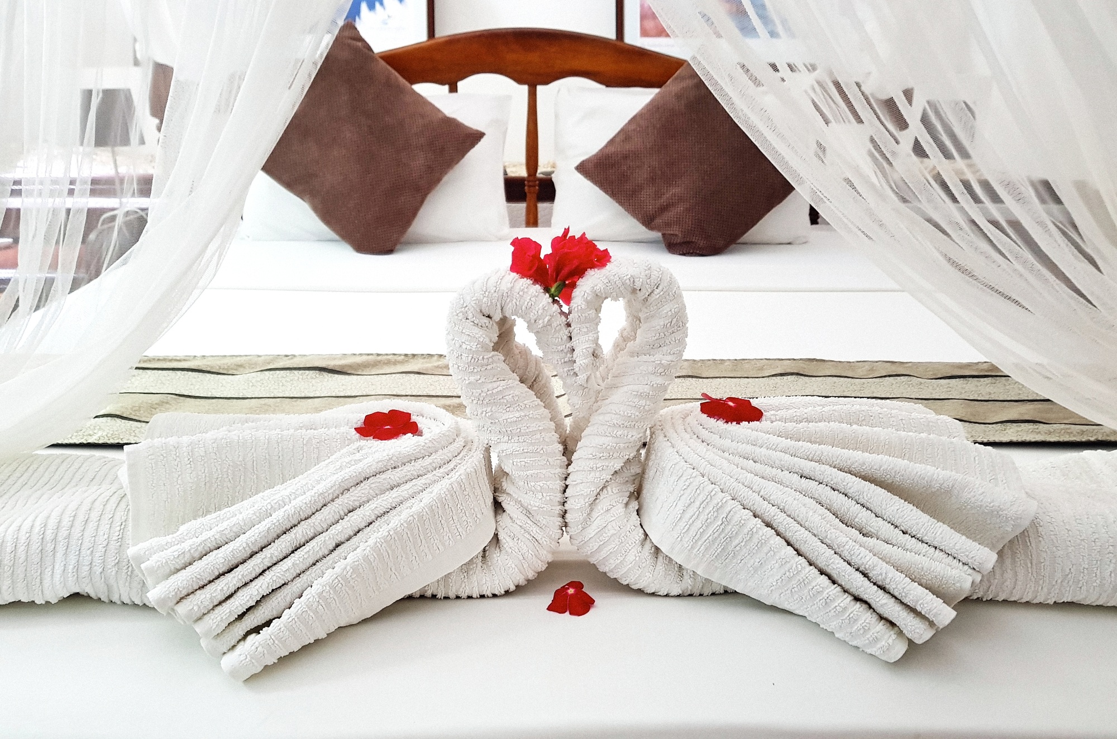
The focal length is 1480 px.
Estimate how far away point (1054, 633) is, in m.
1.923
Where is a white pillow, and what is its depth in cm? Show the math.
Pixel: (440, 209)
Edges: (239, 233), (502, 164)
Span in the image = sqrt((502 - 239)**2 + (233 - 164)**2) = 272 px
Actual span ~ 63.9 cm
Depth = focal length * actual span / span in the image = 1480 * 63.9 / 272 = 347.7 cm
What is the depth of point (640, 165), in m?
3.393
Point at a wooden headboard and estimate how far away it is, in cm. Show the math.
Pixel: (531, 70)
Edges: (380, 57), (677, 70)
Span in the image = sqrt((677 - 380)**2 + (70 - 57)**2) = 297 px
Actual span ~ 75.3 cm
Depth = focal length * actual span / span in the image = 1480 * 75.3 / 297 = 375.2 cm
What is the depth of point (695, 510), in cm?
192.4
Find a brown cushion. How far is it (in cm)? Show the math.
Pixel: (366, 146)
Edges: (346, 23), (382, 253)
Span in the image = sqrt((382 - 346)**2 + (253 - 23)**2) = 233 px
Actual span ~ 52.7 cm
Depth = focal length * actual span / span in the image = 1480 * 52.7 / 233 = 334.7 cm
